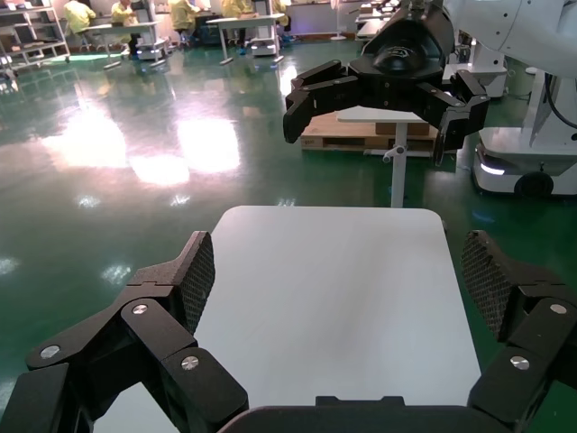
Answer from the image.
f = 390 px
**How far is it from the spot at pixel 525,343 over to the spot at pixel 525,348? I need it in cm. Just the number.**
0.2

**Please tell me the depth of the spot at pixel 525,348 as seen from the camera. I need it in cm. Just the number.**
8.6

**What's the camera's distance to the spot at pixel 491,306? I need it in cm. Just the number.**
13.0

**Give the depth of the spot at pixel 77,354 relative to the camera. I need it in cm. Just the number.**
9.5

